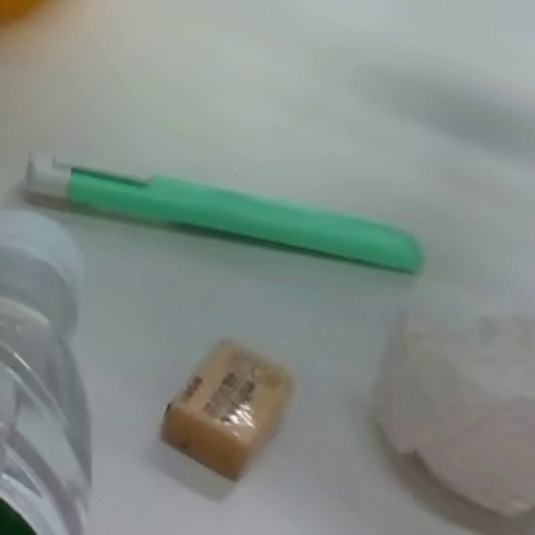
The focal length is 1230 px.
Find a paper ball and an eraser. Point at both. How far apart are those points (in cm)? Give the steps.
Paper ball: pixel (489, 392), depth ≈ 28.9 cm
Eraser: pixel (219, 422), depth ≈ 29.5 cm
Offset in the image plane ≈ 6.3 cm
Depth offset = 29.5 - 28.9 = 0.6 cm
Straight-line distance = √(offset in the image plane² + depth offset²) = √(6.3² + 0.6²) = 6.3 cm
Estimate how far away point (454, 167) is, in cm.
45.9
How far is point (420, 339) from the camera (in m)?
0.305
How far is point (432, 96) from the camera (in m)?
0.505
